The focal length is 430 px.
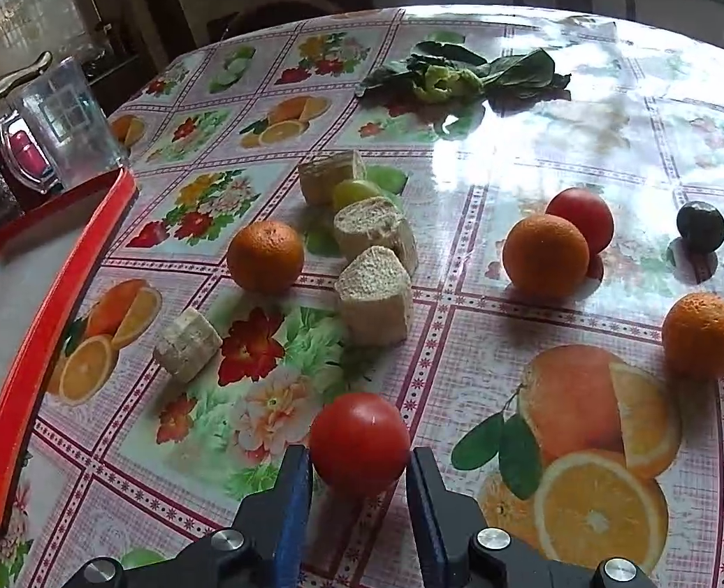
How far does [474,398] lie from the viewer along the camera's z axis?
0.480 feet

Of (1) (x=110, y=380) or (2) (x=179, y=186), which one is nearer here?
(1) (x=110, y=380)

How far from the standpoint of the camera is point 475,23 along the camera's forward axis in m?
0.388

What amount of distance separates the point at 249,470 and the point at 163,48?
6.485 feet

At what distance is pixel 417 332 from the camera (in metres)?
0.173

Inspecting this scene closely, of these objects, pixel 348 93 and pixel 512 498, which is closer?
pixel 512 498

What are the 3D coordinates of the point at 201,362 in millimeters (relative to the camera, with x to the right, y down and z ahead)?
(-69, 28, 175)

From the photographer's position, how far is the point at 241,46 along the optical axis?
1.563 ft

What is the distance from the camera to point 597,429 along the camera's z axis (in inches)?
4.97

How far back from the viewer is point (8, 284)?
305 millimetres

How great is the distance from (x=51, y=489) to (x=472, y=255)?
0.232 metres

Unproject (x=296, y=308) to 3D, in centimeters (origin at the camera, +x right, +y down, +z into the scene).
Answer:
(-3.0, 0.6, 19.6)

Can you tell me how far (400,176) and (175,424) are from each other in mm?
189

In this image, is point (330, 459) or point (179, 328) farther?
point (179, 328)

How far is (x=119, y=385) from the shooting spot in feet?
0.613

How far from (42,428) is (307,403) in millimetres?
155

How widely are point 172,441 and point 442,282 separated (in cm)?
13.5

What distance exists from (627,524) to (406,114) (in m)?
0.307

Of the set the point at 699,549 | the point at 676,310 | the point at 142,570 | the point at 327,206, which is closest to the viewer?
the point at 142,570

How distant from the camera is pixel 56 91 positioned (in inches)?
12.28

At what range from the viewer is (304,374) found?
0.554 ft

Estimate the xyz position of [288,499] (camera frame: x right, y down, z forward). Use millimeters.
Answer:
(-17, 47, 89)

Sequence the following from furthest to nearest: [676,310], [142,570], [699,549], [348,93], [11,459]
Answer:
1. [348,93]
2. [11,459]
3. [676,310]
4. [699,549]
5. [142,570]
